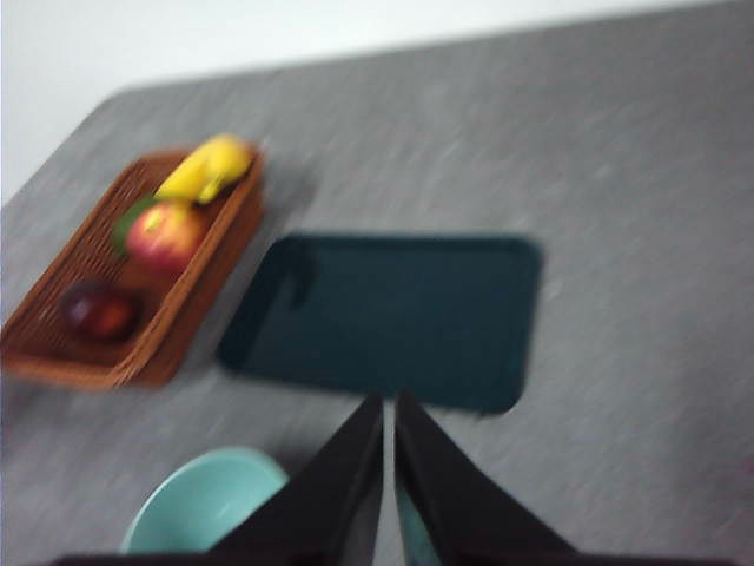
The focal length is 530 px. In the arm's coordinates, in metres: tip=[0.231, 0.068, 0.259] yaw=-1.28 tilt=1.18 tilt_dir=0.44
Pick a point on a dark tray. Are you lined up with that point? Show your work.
Dark tray: at (389, 318)
Spot straight below the gripper: below the picture
Gap right in the picture ≈ -0.076 m
Gap up in the picture ≈ 0.222 m
Picture right, in the arm's axes = (cos(yaw), sin(yaw)) = (cos(-1.28), sin(-1.28)) = (0.287, -0.958)
Picture up, in the arm's axes = (-sin(yaw), cos(yaw)) = (0.958, 0.287)
Move = gap right × picture right + gap up × picture up = -0.076 × (0.287, -0.958) + 0.222 × (0.958, 0.287) = (0.191, 0.137) m
Target = tip + move = (0.231, 0.068) + (0.191, 0.137) = (0.422, 0.205) m
Length of the move = √(0.191² + 0.137²) = 0.235 m
Lined up (within 0.02 m)? 0.235 ≥ 0.02, so no
